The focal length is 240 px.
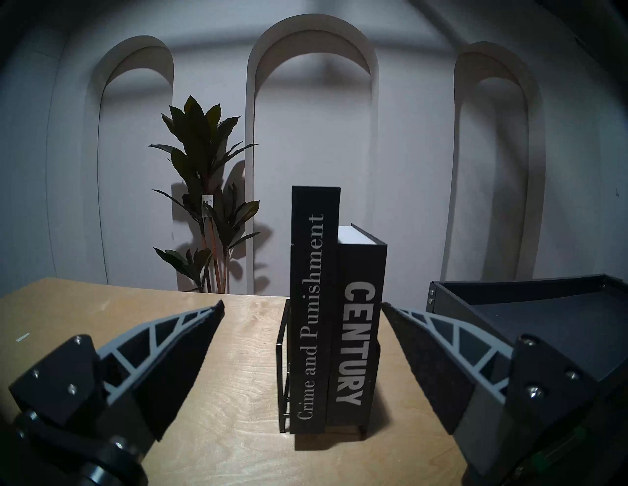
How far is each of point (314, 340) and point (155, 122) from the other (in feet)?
6.55

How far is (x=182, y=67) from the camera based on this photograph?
1.32 meters

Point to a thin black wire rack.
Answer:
[284,365]

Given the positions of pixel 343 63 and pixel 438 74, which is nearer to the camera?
pixel 438 74

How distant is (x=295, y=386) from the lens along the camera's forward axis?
229 millimetres

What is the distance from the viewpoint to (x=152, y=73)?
149.8cm

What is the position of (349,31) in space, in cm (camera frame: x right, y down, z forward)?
(26.2, -135.6, 134.8)

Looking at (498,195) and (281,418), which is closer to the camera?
(281,418)

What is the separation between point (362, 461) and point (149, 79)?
2.30m

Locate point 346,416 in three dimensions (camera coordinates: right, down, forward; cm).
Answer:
(4.3, 20.1, 25.3)

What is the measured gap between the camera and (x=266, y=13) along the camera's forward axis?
125.4cm

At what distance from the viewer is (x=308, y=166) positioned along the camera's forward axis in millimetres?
1617

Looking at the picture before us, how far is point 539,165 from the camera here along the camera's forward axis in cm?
143.3

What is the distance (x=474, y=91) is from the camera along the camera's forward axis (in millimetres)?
1489

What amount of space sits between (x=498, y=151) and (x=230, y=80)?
1919 millimetres

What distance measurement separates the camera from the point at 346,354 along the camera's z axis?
235 mm

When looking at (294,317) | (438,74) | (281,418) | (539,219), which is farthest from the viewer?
(539,219)

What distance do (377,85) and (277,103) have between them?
0.66m
